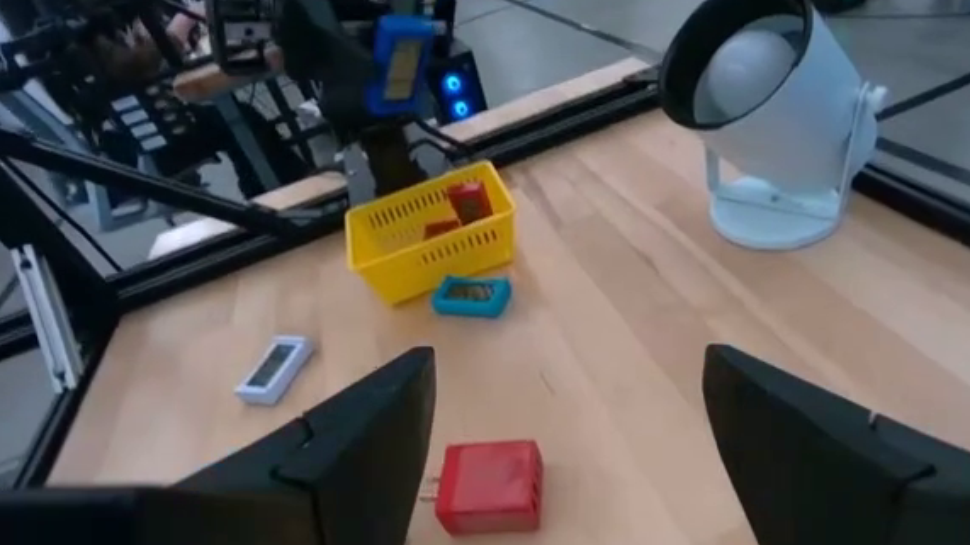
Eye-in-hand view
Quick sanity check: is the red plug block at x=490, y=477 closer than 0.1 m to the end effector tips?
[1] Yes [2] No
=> [2]
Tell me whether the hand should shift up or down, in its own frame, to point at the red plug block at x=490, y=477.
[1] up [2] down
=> [2]
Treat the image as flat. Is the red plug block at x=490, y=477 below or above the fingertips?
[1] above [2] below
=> [2]
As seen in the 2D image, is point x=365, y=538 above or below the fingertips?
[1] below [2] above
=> [1]
